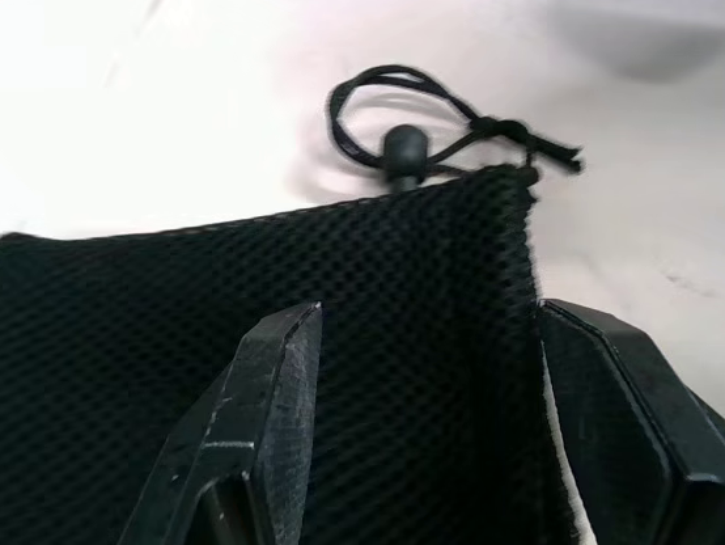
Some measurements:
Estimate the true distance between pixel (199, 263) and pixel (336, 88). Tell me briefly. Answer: approx 2.4 inches
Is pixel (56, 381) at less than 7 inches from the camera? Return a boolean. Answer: true
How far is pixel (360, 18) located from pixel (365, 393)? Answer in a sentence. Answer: The distance is about 4.8 inches.
